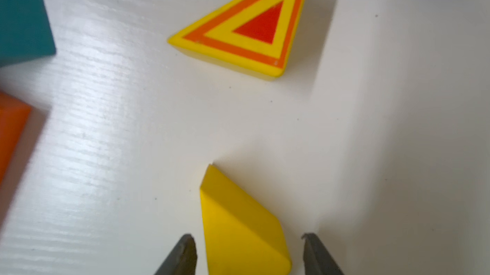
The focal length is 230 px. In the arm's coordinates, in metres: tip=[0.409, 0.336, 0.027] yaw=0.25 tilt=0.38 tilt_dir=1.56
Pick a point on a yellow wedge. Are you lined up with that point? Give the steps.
Yellow wedge: pixel (233, 211)
Going straight down, the gripper lands at: (247, 249)
Gap right in the image ≈ -0.006 m
Gap up in the image ≈ 0.020 m
Image right, in the arm's axes = (cos(yaw), sin(yaw)) = (cos(0.25), sin(0.25)) = (0.969, 0.247)
Image up, in the arm's axes = (-sin(yaw), cos(yaw)) = (-0.247, 0.969)
Move = gap right × image right + gap up × image up = -0.006 × (0.969, 0.247) + 0.020 × (-0.247, 0.969) = (-0.011, 0.018) m
Goal = tip + move = (0.409, 0.336) + (-0.011, 0.018) = (0.398, 0.354) m
Distance to move = √((-0.011)² + 0.018²) = 0.021 m
Lined up (within 0.02 m)? 0.021 ≥ 0.02, so no
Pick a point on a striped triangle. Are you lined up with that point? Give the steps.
Striped triangle: pixel (254, 31)
Going straight down, the gripper lands at: (247, 249)
Gap right in the image ≈ 0.000 m
Gap up in the image ≈ 0.078 m
Image right, in the arm's axes = (cos(yaw), sin(yaw)) = (cos(0.25), sin(0.25)) = (0.969, 0.247)
Image up, in the arm's axes = (-sin(yaw), cos(yaw)) = (-0.247, 0.969)
Move = gap right × image right + gap up × image up = 0.000 × (0.969, 0.247) + 0.078 × (-0.247, 0.969) = (-0.019, 0.076) m
Goal = tip + move = (0.409, 0.336) + (-0.019, 0.076) = (0.390, 0.412) m
Distance to move = √((-0.019)² + 0.076²) = 0.078 m
Lined up (within 0.02 m)? 0.078 ≥ 0.02, so no
